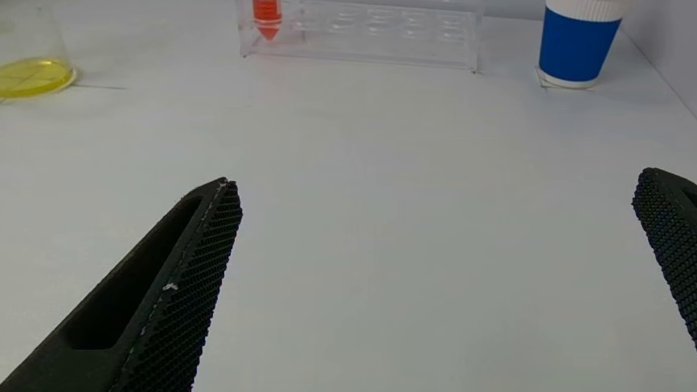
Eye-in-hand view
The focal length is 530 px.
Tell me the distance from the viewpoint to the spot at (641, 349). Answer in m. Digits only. 0.249
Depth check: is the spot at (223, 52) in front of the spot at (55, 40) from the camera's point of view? No
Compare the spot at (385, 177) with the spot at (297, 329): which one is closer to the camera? spot at (297, 329)
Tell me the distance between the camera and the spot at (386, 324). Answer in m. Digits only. 0.266
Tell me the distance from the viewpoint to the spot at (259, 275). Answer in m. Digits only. 0.295
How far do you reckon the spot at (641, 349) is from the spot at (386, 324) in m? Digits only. 0.130
